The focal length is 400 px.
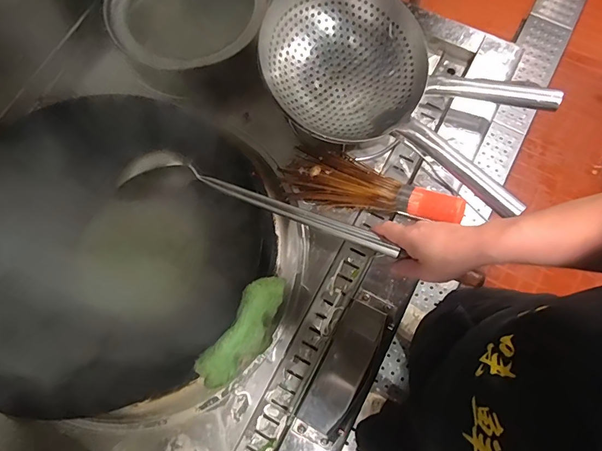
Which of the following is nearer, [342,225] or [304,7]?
[342,225]

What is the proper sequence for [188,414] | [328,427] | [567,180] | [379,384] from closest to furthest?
[328,427] → [188,414] → [379,384] → [567,180]

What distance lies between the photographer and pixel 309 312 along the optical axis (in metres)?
0.68

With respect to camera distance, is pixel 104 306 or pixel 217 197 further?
pixel 217 197

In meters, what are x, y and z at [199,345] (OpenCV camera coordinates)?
(-0.119, 0.142, 0.487)

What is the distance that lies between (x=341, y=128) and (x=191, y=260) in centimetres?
34.3

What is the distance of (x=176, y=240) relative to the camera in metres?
0.51

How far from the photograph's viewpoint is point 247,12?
0.87 metres

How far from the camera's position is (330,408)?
0.55 meters

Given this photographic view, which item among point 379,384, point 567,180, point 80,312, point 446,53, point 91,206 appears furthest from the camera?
point 567,180

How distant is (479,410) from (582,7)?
235.1 centimetres

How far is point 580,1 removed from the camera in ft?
6.26

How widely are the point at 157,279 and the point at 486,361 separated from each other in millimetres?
356

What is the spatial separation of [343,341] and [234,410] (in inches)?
8.53

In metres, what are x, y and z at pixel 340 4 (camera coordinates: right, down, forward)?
(0.070, -0.383, 0.696)

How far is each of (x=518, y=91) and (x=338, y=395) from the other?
0.56 m

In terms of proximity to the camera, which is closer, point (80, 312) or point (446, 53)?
point (80, 312)

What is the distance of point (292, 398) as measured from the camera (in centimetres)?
64.2

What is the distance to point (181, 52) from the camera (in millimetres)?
845

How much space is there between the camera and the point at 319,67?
2.352 ft

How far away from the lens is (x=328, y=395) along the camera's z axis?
554 millimetres

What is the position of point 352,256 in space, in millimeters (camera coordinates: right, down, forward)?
(90, 54, 691)

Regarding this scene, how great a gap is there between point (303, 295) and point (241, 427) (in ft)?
0.73
